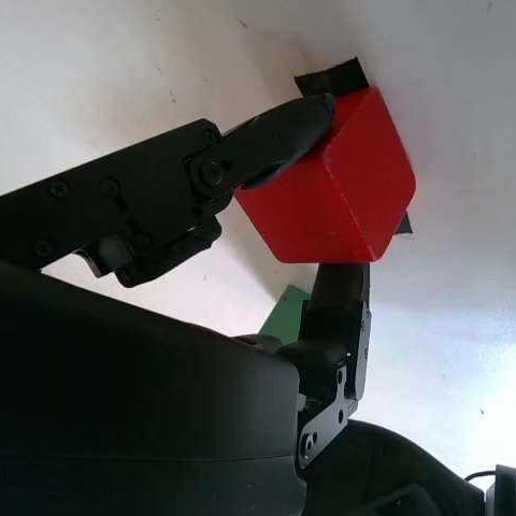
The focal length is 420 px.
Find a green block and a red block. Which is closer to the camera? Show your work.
Green block: pixel (282, 325), depth ≈ 26.8 cm
Red block: pixel (334, 209), depth ≈ 13.9 cm
Compare the depths: 13.9 < 26.8
Answer: red block
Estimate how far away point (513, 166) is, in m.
0.148
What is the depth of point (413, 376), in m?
0.287
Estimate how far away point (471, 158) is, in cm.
15.4
